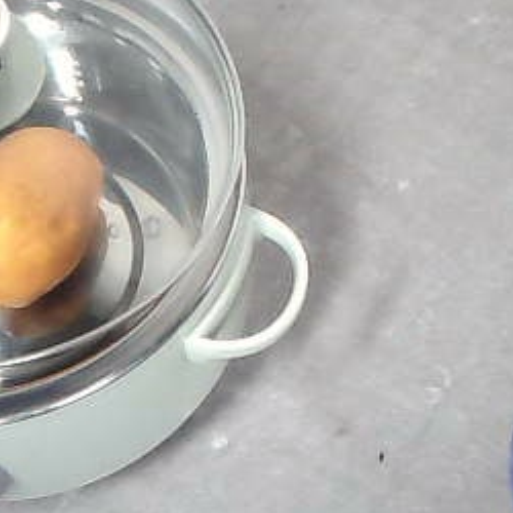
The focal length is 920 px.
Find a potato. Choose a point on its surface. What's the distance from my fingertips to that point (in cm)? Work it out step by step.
Where the fingertips would meet: at (243, 436), depth ≈ 13.4 cm
Potato: at (33, 198), depth ≈ 42.8 cm
Forward = object depth − fingertip depth = 42.8 − 13.4 = 29.4 cm
Right of the fingertips ≈ -9.7 cm
Down from the fingertips ≈ -5.4 cm
Straight-line distance = √(forward² + right² + down²) = √(29.4² + (-9.7)² + (-5.4)²) = 31.4 cm
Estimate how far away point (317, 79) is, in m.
0.60
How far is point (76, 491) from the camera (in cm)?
47.9
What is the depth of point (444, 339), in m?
0.52
